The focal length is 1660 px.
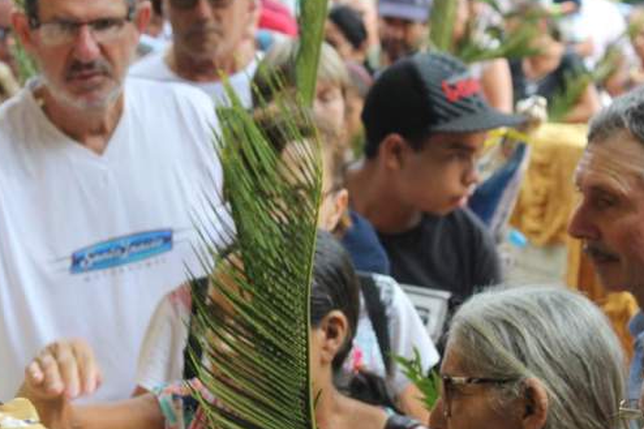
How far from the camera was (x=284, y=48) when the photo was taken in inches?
224

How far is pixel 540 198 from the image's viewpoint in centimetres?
868

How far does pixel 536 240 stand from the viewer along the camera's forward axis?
8815 mm

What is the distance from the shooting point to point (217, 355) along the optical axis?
8.71ft

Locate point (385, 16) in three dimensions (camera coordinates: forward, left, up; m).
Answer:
(9.07, -0.34, 1.07)

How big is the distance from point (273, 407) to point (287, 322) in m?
0.15

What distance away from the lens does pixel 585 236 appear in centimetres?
388

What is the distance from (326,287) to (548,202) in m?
5.26

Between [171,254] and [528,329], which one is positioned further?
[171,254]

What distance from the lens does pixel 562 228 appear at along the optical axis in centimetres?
871

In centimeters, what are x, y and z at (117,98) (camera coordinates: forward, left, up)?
(447, 55, 31)

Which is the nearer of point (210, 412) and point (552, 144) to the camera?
point (210, 412)

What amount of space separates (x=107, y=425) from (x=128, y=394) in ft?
2.16

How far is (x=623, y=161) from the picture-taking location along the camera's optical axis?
3802 mm

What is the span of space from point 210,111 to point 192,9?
131cm

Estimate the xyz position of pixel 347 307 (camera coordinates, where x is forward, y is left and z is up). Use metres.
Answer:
(3.60, -0.06, -0.20)

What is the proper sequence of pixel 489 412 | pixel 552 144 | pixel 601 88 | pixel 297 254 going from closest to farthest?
pixel 297 254, pixel 489 412, pixel 552 144, pixel 601 88

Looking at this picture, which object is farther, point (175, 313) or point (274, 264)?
point (175, 313)

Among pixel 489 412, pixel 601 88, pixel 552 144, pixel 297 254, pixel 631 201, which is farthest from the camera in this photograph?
pixel 601 88

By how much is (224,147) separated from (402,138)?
2415 mm

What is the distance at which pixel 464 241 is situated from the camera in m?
5.11

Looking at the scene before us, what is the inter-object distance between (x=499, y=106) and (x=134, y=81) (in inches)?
165

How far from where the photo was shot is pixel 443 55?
5271 millimetres
